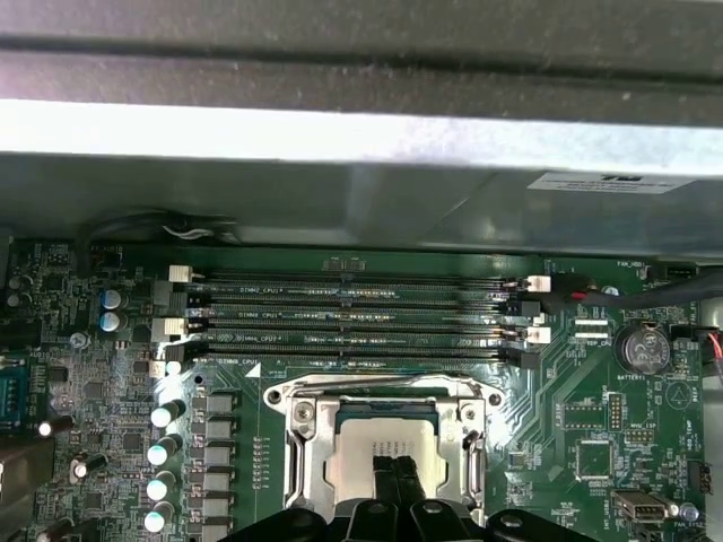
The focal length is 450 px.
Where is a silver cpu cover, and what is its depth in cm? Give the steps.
Position in the image: (337, 429)
Endpoints: (286, 447), (482, 447)
Size in pixels = 482 - 286 = 196 px
Real size ≈ 8.1 cm
Depth = focal length × real size / size in pixels = 450 × 8.1 / 196 = 18.6 cm
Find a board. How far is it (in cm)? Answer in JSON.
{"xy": [585, 428], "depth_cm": 19.4}
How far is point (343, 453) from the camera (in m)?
0.18
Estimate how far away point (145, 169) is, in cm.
10.4
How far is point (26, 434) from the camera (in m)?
0.18
